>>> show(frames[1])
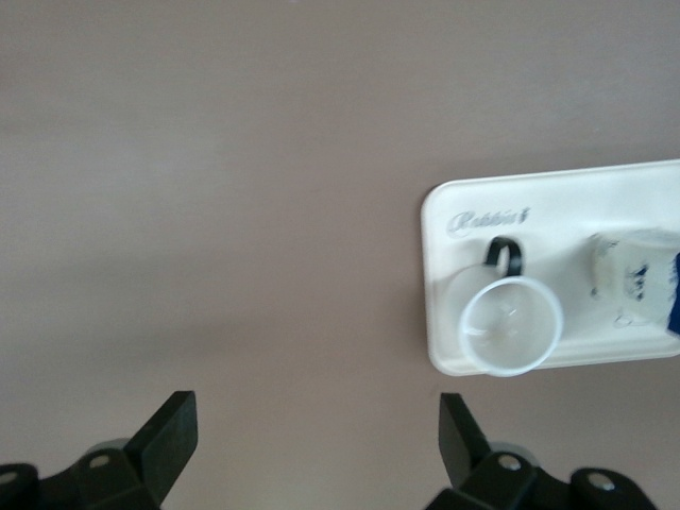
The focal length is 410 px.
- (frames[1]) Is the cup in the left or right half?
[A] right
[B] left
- A
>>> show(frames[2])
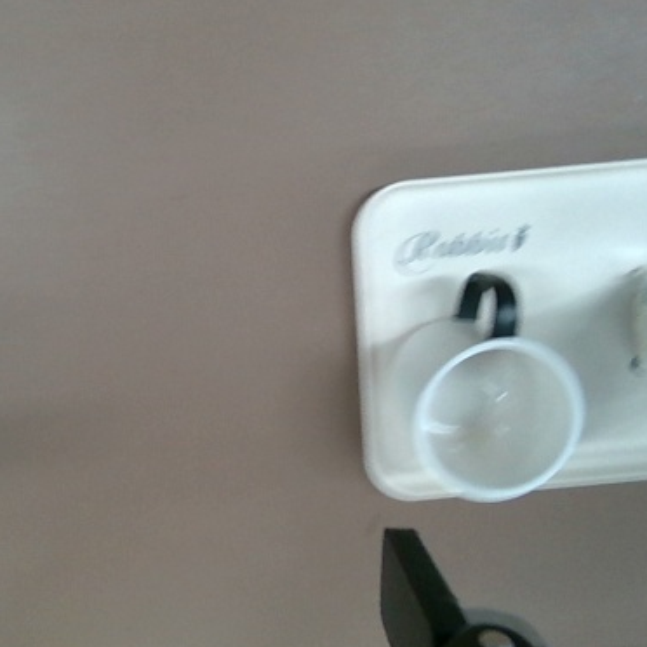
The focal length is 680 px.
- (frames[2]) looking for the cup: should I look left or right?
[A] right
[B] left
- A
